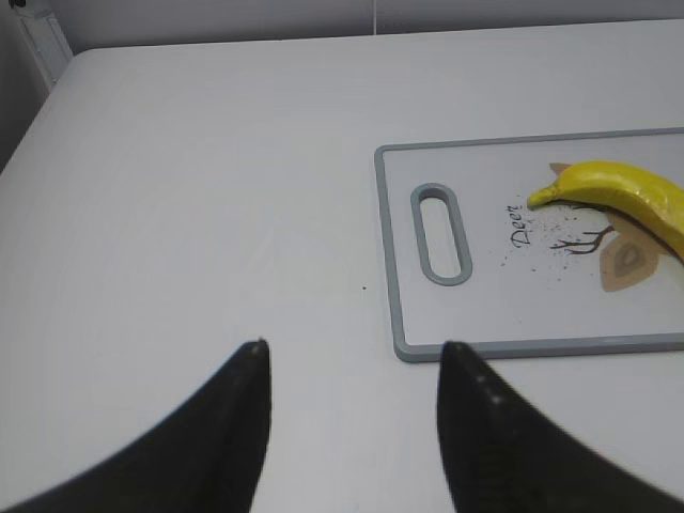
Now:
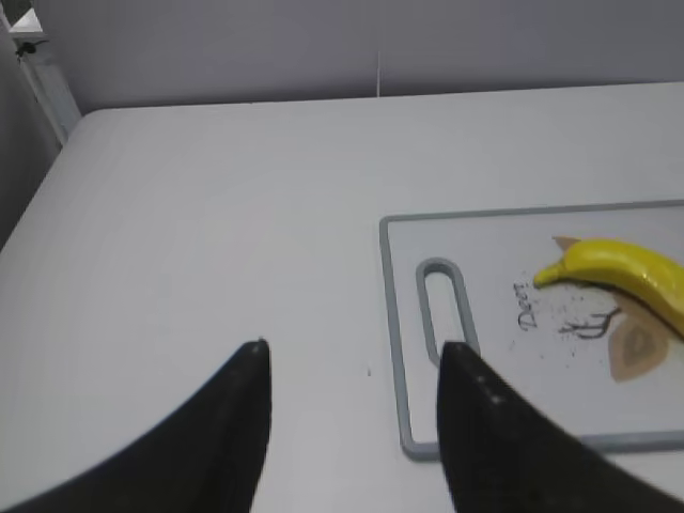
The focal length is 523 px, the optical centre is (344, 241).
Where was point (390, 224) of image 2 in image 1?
[386, 154]
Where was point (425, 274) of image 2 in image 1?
[421, 199]
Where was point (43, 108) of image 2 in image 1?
[36, 47]
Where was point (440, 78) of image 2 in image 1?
[438, 15]
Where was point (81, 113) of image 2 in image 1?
[74, 53]
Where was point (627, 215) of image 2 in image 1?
[623, 142]
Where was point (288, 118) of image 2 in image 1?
[283, 55]
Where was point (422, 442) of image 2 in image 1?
[416, 345]
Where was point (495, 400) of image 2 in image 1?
on the gripper
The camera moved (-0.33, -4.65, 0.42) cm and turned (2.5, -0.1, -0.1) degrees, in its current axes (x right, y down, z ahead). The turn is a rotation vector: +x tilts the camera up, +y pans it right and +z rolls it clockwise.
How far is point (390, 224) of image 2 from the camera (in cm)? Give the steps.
In image 1: (386, 154)
Lens distortion: small
With the camera's turn undone = (386, 154) rotated by (-2.5, 0.1, 0.1) degrees = (387, 177)
Disparity in y = 177 - 224 = -47 px
Pixels from centre = 177 - 241 = -64 px
Depth = (focal length × move down - pixels from centre × move ahead) / disparity = (523 × (-4.65) - (-64) × 0.42) / (-47) = (-2431.95 - (-26.88)) / (-47) = -2405.07 / (-47) = 51.2 cm
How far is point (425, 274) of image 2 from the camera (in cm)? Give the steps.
In image 1: (421, 199)
Lens distortion: small
With the camera's turn undone = (421, 199) rotated by (-2.5, 0.1, 0.1) degrees = (422, 222)
Disparity in y = 222 - 274 = -52 px
Pixels from centre = 222 - 241 = -19 px
Depth = (focal length × move down - pixels from centre × move ahead) / disparity = (523 × (-4.65) - (-19) × 0.42) / (-52) = (-2431.95 - (-7.98)) / (-52) = -2423.97 / (-52) = 46.6 cm
